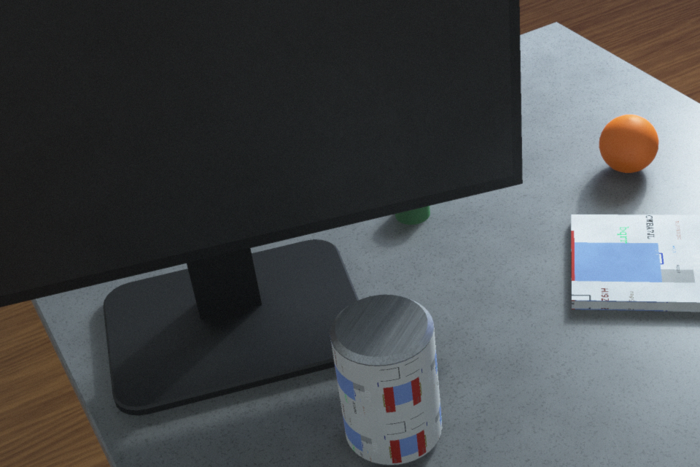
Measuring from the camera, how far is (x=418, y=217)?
3.455ft

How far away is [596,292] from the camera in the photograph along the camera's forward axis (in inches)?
36.79

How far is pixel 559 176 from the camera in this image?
1.09 meters

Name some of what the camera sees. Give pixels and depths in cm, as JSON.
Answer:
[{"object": "can", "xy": [387, 379], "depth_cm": 76.1}, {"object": "ball", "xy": [628, 144], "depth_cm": 105.0}]

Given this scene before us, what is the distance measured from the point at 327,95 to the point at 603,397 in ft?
1.04

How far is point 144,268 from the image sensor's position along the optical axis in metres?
0.91

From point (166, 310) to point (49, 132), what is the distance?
224 millimetres

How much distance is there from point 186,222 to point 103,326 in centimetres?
15.9

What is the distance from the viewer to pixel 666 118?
1.16 meters

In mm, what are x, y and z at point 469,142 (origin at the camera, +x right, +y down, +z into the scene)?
(99, -75, 914)

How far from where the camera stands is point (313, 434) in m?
0.85

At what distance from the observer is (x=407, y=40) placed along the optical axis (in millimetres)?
846

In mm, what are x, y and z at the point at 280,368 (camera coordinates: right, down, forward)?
(-57, 111, 901)

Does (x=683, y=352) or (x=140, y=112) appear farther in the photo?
(x=683, y=352)

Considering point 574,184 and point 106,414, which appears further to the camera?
point 574,184

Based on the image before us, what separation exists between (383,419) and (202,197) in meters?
0.23

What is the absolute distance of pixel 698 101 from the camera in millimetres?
2776

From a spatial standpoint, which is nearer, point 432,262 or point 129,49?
point 129,49
